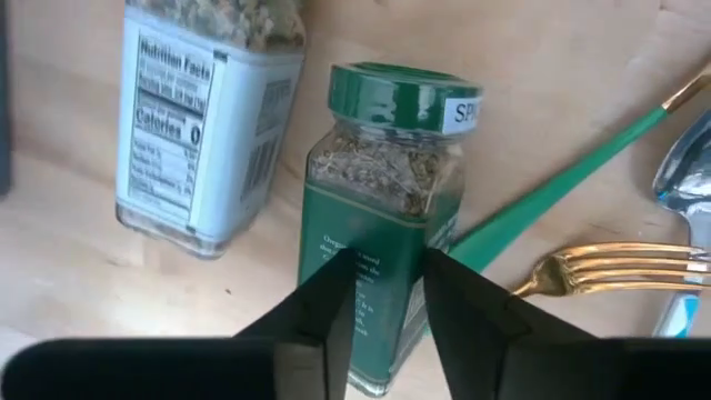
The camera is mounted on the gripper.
Compare the depth of the gold fork @ (611, 270) and the green-lidded spice jar @ (383, 212). Which is farther?
a: the green-lidded spice jar
b: the gold fork
Answer: b
what is distance of the white-lidded jar @ (206, 122) to the camera
a: 5.6 cm
b: 10.2 cm
Answer: b
In this picture, how far from the camera is the green handle @ (556, 189)?
a: 23.8 cm
b: 7.1 cm
c: 13.0 cm
Answer: c
Work out how far pixel (139, 297) is from the camera's viewpoint.
a: 29.5 cm
b: 19.9 cm
c: 43.8 cm
d: 65.0 cm
Answer: b
Say which is nearer to the lens: pixel (217, 296) or pixel (502, 110).
a: pixel (217, 296)
b: pixel (502, 110)
Answer: b
